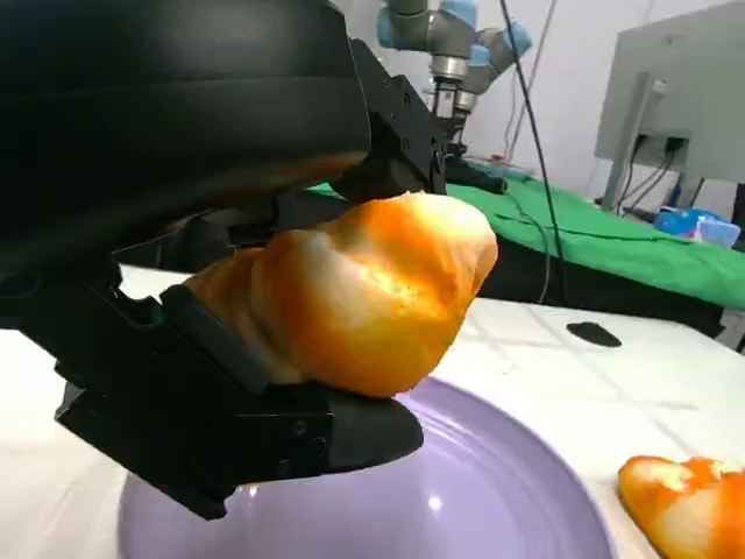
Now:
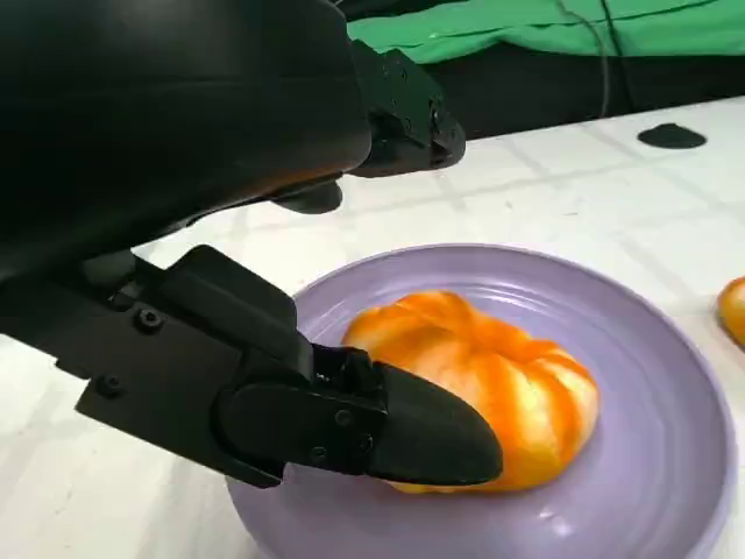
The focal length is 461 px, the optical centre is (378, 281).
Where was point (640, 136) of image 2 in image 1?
[568, 327]
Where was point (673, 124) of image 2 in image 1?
[596, 324]
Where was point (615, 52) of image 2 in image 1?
[557, 255]
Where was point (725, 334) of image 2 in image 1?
[623, 507]
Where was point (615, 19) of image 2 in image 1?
[560, 229]
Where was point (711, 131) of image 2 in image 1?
[626, 338]
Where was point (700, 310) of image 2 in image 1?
[604, 480]
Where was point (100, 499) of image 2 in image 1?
out of view
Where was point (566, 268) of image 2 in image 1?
[496, 413]
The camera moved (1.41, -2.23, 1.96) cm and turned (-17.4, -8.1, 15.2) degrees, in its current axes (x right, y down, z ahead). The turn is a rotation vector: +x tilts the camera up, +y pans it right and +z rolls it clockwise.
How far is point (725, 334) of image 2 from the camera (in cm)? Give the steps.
Match in image 1: (623, 507)
Lens distortion: small
Without the rotation = (623, 507) rotated by (17.4, 8.1, -15.2) degrees = (725, 287)
Disparity in y = 287 - 334 = -47 px
Pixels from centre = 287 - 281 = 6 px
Depth = (focal length * move down - pixels from centre * move ahead) / disparity = (461 * (-2.23) - 6 * 1.96) / (-47) = (-1028.03 - 11.76) / (-47) = -1039.79 / (-47) = 22.1 cm
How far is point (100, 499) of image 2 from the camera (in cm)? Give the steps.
Match in image 1: out of view, so can't triangulate
Depth by eye: about 19.3 cm
